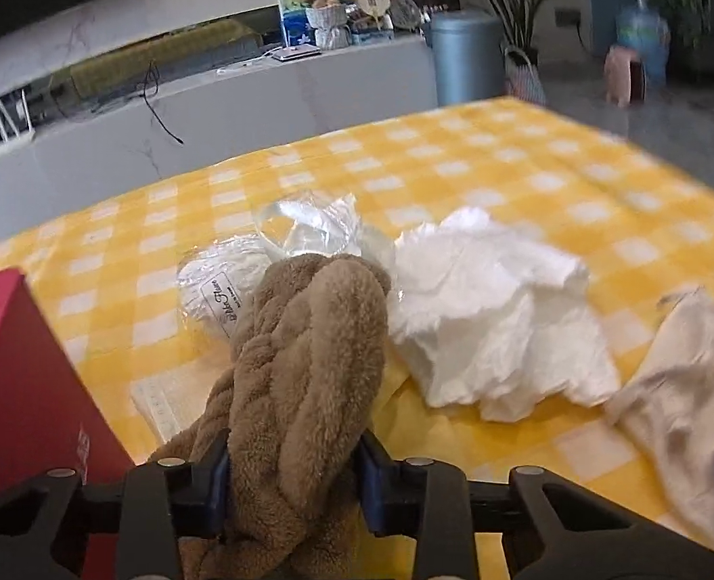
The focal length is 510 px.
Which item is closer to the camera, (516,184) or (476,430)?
(476,430)

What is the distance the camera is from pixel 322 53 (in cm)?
148.4

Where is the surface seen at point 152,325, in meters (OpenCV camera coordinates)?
(-0.118, 0.020, 0.278)

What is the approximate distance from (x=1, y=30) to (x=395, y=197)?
1566 millimetres

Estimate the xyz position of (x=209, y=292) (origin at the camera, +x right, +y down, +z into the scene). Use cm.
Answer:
(-6.6, 0.1, 22.3)

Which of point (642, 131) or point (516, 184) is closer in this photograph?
point (516, 184)

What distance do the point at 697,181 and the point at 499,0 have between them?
0.966m

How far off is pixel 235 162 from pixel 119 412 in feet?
1.023

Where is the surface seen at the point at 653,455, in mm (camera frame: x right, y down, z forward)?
(123, 64, 173)

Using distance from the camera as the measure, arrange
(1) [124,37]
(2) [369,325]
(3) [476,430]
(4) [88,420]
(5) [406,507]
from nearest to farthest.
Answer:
1. (5) [406,507]
2. (2) [369,325]
3. (4) [88,420]
4. (3) [476,430]
5. (1) [124,37]

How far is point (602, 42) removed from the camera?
6.590ft

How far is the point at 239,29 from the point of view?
1543 mm

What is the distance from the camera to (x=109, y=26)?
4.495 ft

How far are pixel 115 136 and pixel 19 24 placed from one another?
529mm

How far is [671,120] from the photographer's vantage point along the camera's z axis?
159.5cm

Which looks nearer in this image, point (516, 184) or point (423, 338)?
point (423, 338)

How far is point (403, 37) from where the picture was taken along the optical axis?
155.3 cm

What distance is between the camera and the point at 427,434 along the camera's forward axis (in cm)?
19.6

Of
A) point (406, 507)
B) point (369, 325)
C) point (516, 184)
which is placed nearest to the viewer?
point (406, 507)

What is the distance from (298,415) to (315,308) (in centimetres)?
2.7

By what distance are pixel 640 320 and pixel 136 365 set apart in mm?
270

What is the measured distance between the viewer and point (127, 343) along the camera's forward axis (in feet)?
0.877

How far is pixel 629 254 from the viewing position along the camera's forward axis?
0.930 ft
